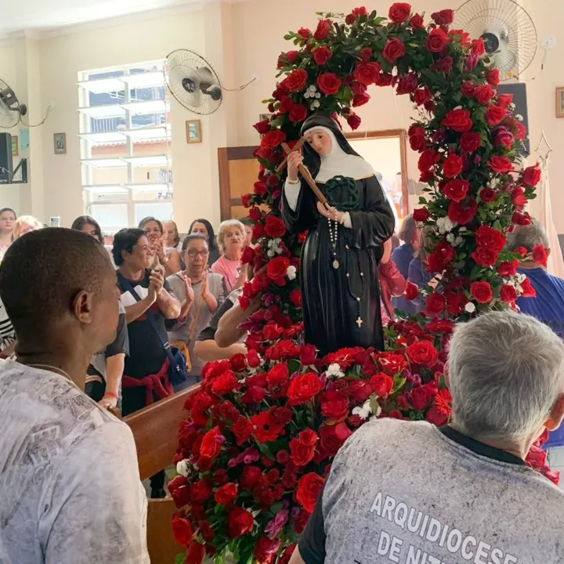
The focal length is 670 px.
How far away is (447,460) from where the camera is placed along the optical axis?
1.04 metres

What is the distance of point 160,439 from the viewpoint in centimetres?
254

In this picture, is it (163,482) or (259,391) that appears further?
(163,482)

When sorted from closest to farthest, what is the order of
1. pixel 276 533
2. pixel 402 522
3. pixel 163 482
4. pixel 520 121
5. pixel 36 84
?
pixel 402 522 < pixel 276 533 < pixel 520 121 < pixel 163 482 < pixel 36 84

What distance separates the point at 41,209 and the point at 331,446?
7.64 meters

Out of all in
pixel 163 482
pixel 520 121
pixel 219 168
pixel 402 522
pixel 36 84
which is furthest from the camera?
pixel 36 84

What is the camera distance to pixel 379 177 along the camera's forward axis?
2.20m

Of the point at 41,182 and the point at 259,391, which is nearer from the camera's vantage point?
the point at 259,391

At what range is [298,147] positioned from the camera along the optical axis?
1952 mm

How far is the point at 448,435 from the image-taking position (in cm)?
108

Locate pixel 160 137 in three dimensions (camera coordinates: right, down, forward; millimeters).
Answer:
(-1461, -1733, 8055)

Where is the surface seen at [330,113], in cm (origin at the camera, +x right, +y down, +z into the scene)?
(16, -55, 219)

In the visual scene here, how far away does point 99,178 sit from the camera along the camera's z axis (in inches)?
336

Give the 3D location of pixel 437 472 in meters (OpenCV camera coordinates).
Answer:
(0.24, 0.29, 1.03)

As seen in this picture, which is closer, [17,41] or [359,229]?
[359,229]

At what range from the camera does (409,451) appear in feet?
3.53

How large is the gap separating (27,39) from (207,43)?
2656 millimetres

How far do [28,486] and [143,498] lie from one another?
173 millimetres

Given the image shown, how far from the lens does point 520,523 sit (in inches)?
37.5

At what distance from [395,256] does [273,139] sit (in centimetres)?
159

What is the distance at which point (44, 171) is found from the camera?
848cm

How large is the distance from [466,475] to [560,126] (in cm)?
561

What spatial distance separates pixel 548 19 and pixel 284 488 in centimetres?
559
